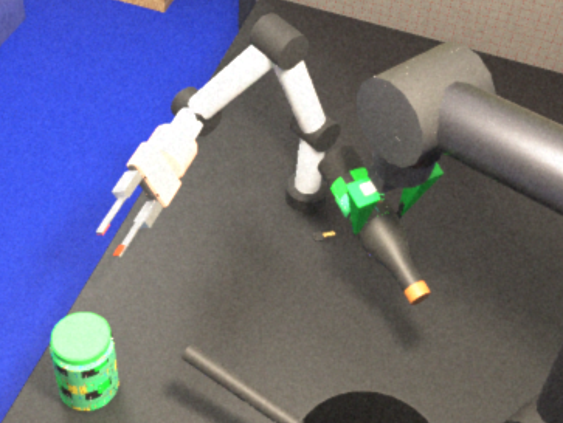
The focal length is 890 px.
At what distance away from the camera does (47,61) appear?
262.2 cm

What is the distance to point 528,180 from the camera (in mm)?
835

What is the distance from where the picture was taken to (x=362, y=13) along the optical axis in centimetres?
183.9

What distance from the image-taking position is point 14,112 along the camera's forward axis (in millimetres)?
2475

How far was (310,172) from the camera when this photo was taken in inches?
56.43

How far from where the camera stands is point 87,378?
1170mm

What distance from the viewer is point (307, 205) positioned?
4.826ft

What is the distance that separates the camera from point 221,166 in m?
1.548

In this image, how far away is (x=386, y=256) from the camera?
1.149 metres

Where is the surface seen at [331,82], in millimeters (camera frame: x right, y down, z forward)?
(96, -249, 1713)

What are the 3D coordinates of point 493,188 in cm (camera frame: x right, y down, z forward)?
(37.6, -4.1, 155.8)
